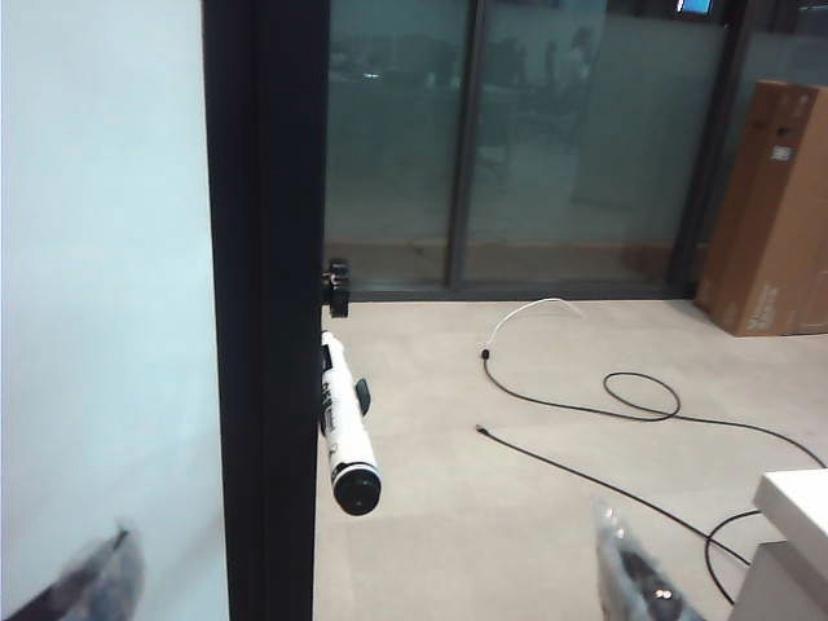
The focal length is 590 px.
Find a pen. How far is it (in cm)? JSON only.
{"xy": [343, 435], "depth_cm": 20.3}
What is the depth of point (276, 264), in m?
0.192
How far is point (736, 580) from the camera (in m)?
1.234
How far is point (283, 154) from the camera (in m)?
0.178
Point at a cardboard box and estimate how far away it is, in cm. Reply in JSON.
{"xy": [776, 207], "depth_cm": 222.3}
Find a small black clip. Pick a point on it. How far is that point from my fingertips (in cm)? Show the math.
Where the fingertips would meet: at (366, 537), depth: about 9.6 cm
Small black clip: at (338, 286), depth: about 21.1 cm
Ahead = object depth - fingertip depth = 21.1 - 9.6 = 11.5 cm
Right of the fingertips: about -2.1 cm
Down from the fingertips: about -4.5 cm
Total distance = sqrt(ahead^2 + right^2 + down^2) = sqrt(11.5^2 + (-2.1)^2 + (-4.5)^2) = 12.5 cm
